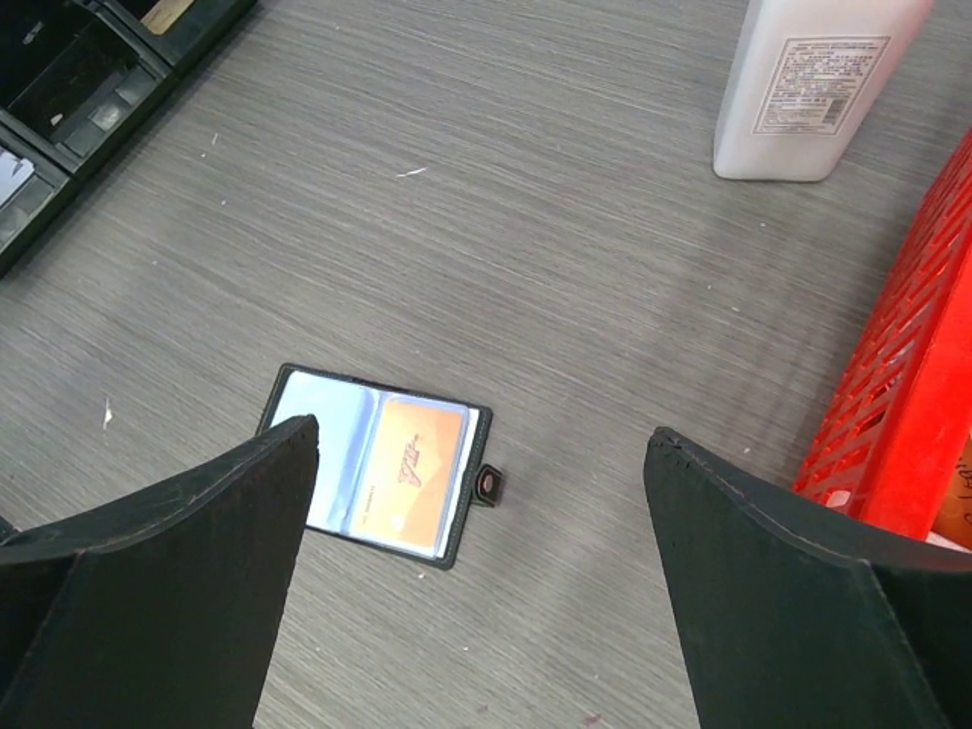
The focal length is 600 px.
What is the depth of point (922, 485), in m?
0.14
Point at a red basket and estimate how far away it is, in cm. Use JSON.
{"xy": [913, 378], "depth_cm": 14.7}
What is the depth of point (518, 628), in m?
0.34
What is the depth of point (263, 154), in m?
0.49
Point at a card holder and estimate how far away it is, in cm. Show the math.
Location: (378, 463)
Opposite edges: (360, 542), (395, 390)
Span in pixels = √((395 − 360)² + (542 − 390)²) = 156 px
Real span ≈ 9.9 cm
Distance = focal length × real span ÷ span in pixels = 600 × 9.9 ÷ 156 = 38.1 cm
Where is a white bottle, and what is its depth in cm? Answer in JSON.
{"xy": [814, 85], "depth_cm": 31.5}
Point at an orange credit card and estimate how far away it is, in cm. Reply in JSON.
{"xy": [412, 473], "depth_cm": 37.6}
